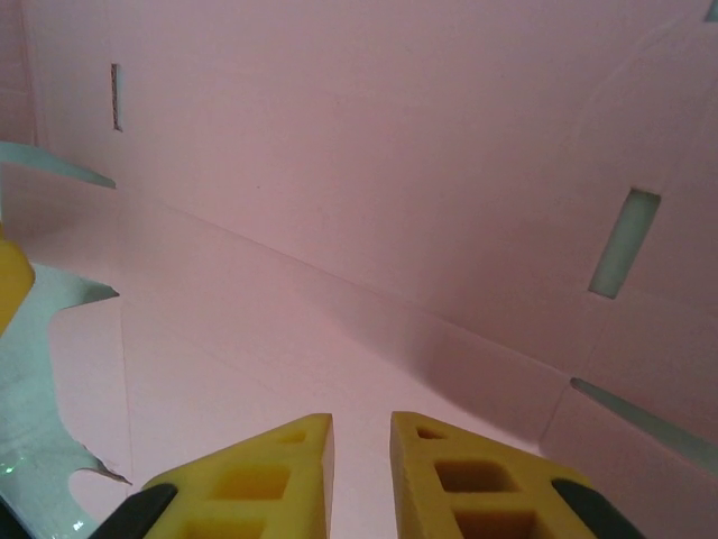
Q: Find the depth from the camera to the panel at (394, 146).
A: 9.7 cm
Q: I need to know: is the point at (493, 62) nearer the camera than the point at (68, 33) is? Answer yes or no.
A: yes
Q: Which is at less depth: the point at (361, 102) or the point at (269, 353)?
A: the point at (361, 102)
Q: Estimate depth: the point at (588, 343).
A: 8.7 cm
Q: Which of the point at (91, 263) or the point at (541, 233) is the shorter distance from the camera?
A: the point at (541, 233)
